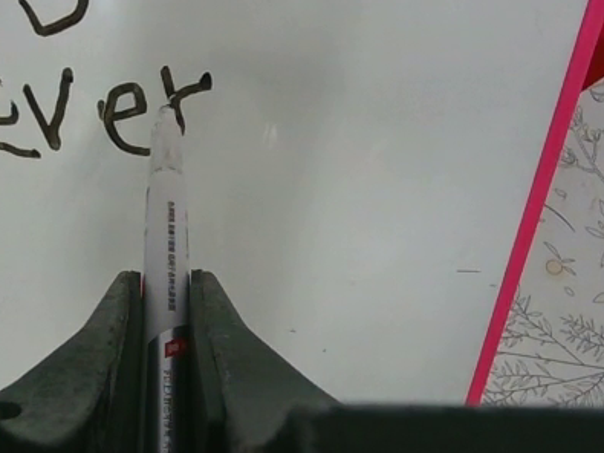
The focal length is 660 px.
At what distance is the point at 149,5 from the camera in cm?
19.5

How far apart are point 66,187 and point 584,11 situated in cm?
17.7

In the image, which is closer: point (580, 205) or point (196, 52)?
point (196, 52)

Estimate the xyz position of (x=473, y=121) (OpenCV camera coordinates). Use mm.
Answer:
(56, -36, 237)

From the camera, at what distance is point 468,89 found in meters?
0.230

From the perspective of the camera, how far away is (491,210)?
26.0 cm

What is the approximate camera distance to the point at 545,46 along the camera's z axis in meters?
0.226

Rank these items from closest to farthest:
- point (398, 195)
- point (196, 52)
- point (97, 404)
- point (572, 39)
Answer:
point (97, 404) < point (196, 52) < point (572, 39) < point (398, 195)

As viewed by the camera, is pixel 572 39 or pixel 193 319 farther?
pixel 572 39

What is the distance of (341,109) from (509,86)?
5.5 centimetres

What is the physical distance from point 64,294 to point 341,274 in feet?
0.359

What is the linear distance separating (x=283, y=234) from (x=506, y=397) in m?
0.184

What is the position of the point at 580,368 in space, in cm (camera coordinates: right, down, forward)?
(14.1, 7.3, 38.1)

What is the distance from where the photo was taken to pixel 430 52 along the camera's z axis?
0.723 ft

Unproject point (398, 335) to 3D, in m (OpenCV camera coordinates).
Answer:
(0.038, 0.045, 0.289)

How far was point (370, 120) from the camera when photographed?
23.1cm

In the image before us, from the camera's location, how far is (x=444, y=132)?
0.780 feet

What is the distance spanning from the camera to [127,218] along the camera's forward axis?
0.776 ft

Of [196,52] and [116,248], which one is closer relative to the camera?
[196,52]

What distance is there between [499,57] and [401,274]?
8.9 cm

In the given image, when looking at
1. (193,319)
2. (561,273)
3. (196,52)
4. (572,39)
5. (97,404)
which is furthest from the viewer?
(561,273)

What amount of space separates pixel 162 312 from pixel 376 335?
17.4 centimetres

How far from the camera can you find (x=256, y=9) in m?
0.202
